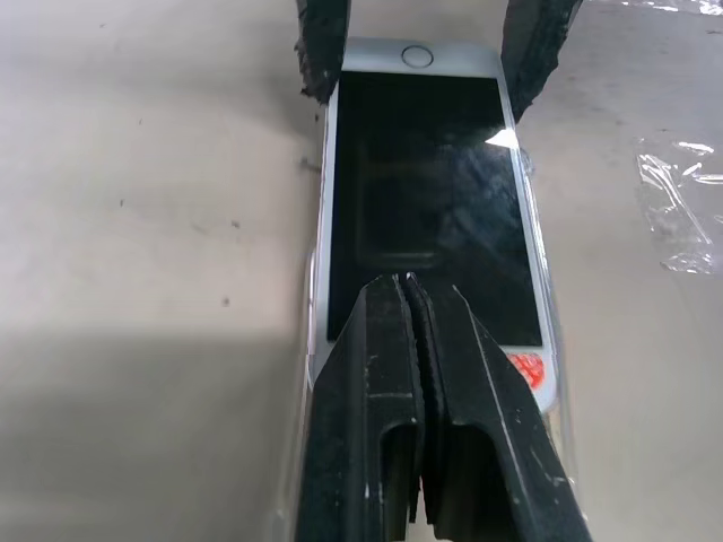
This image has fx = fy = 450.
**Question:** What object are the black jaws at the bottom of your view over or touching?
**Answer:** A white smartphone.

**Question:** How far away does the spot at (673, 76) sit from the point where this was shot? Roughly is fine. Tell me briefly.
**Answer:** Maybe 166 mm.

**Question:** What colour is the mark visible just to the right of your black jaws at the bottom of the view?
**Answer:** The mark is red with some lighter streaks.

**Question:** Range to the white smartphone at (425, 216)? Roughly is fine. Tell me briefly.
**Answer:** It's roughly 116 mm from the lens.

**Question:** How far does the camera sit from the spot at (164, 215)? Roughly is fine. Tell me briefly.
**Answer:** Maybe 126 mm.

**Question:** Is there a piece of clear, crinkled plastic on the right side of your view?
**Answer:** Yes, there is.

